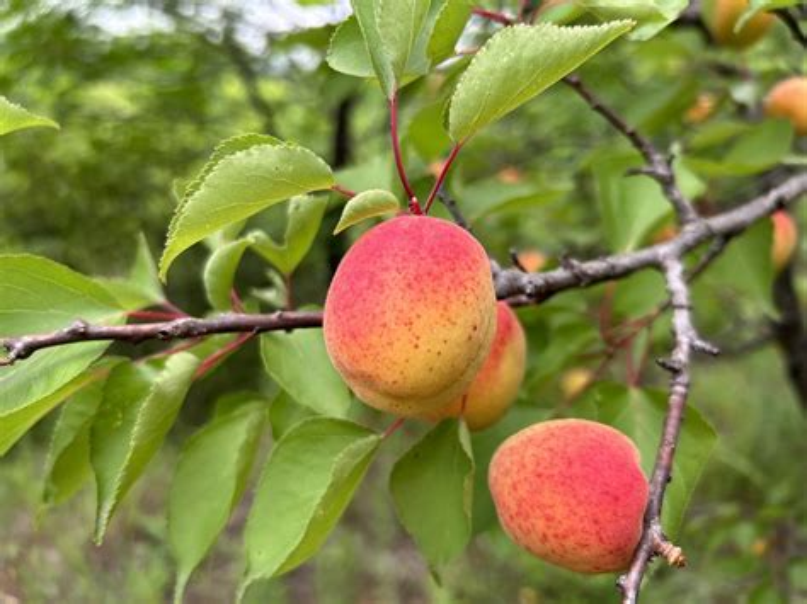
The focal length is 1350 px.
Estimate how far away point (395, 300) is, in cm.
30.2
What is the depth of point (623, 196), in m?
0.472
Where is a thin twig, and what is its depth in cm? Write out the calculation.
Pixel: (642, 147)
Edges: (574, 75), (697, 218)
Size in pixels = √((697 - 574)² + (218 - 75)²) = 189 px
Physical size ≈ 5.9 cm
Distance from the camera = focal length · physical size / size in pixels = 1350 · 5.9 / 189 = 42.1 cm
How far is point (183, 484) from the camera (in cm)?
37.8
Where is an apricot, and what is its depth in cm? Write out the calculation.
Pixel: (411, 315)
Edges: (390, 410), (431, 218)
Size in pixels = √((431 - 390)² + (410 - 218)²) = 196 px
Physical size ≈ 4.5 cm
Distance from the camera = focal length · physical size / size in pixels = 1350 · 4.5 / 196 = 31.0 cm
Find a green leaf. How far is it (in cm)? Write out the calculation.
Pixel: (133, 426)
Edges: (96, 540), (174, 354)
Size in pixels = √((174 - 96)² + (540 - 354)²) = 202 px
Physical size ≈ 5.2 cm
Distance from the camera = focal length · physical size / size in pixels = 1350 · 5.2 / 202 = 34.8 cm
